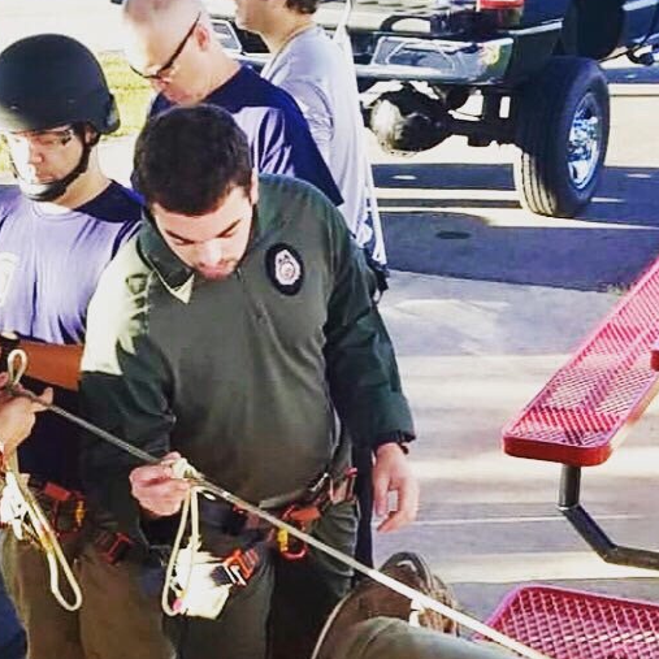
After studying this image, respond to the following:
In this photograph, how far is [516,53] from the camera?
9.47 m

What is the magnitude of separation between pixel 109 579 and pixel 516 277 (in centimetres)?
536

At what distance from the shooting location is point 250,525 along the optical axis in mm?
3863

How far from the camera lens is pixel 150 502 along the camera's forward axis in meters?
3.58

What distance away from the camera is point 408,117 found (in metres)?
10.4

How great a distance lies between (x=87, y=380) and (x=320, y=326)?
540mm

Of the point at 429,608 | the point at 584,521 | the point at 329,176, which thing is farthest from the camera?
the point at 584,521

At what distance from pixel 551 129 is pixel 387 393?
595cm

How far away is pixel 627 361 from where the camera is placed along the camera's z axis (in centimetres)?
620

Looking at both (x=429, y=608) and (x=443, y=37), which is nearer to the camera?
(x=429, y=608)

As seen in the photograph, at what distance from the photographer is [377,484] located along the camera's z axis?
159 inches

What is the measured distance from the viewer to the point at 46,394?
397 centimetres

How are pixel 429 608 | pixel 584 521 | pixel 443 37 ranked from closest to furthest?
pixel 429 608 → pixel 584 521 → pixel 443 37

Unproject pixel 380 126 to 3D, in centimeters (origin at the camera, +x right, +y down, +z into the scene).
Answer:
(31, -124, 1069)

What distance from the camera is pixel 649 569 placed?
5.92m

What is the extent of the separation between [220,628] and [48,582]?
1.77ft

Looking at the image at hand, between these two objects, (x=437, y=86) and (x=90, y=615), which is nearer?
(x=90, y=615)

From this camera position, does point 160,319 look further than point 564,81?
No

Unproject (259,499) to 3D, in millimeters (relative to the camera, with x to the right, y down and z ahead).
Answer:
(-160, 387, 3877)

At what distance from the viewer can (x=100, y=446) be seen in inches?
150

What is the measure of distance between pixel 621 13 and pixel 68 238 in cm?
738

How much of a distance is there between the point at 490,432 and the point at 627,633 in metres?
2.99

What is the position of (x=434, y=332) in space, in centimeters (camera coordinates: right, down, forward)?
(50, 1, 821)
